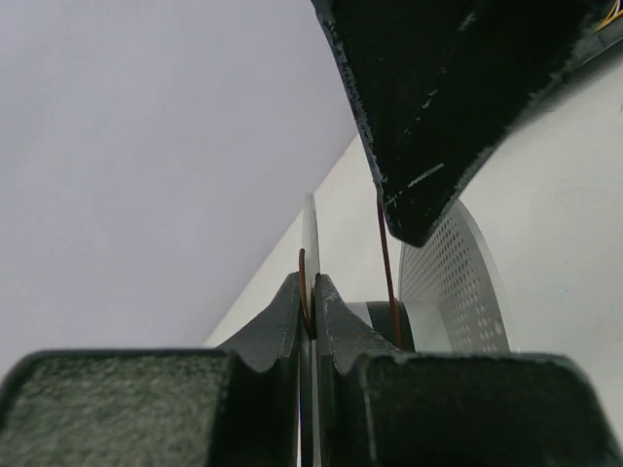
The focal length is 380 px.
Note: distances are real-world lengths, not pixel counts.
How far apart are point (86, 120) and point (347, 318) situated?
46.0 cm

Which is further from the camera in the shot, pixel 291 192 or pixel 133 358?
pixel 291 192

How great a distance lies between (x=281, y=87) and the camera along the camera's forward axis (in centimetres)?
54.7

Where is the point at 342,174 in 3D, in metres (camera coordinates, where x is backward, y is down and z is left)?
(-0.617, -0.105, -0.046)

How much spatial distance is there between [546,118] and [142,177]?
49.0 centimetres

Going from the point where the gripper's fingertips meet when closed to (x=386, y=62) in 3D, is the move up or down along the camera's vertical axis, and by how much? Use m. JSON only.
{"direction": "up", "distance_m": 0.065}

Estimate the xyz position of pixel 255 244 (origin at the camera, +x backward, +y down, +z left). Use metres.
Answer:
(-0.600, 0.008, 0.091)

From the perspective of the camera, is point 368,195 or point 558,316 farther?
point 368,195

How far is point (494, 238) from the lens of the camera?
0.393m

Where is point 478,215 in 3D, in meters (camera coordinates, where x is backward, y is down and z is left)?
(-0.421, -0.027, -0.182)

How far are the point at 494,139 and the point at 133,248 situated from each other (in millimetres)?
496

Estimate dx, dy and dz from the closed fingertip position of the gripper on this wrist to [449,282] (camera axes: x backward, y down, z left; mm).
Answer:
(-36, 4, -68)

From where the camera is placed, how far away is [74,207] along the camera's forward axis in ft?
1.494

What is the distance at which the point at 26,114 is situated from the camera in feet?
1.333

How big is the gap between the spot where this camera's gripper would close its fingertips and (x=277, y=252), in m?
0.466

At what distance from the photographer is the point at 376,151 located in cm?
11.9

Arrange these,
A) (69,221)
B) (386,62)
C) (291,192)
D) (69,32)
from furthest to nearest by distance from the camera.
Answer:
(291,192)
(69,221)
(69,32)
(386,62)

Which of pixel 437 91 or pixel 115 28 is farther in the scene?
pixel 115 28

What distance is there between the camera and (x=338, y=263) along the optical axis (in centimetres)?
51.7

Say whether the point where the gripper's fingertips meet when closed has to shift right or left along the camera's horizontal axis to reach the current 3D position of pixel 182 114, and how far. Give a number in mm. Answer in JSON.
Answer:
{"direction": "left", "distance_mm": 167}

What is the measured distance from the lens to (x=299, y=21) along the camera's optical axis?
1.743 feet

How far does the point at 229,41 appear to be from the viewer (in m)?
0.490

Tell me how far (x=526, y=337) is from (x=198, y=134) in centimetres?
44.2

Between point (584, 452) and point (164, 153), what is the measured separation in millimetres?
525

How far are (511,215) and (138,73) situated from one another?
451 millimetres

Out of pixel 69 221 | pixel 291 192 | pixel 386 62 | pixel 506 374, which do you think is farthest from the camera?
pixel 291 192

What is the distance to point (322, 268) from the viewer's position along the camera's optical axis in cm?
53.0
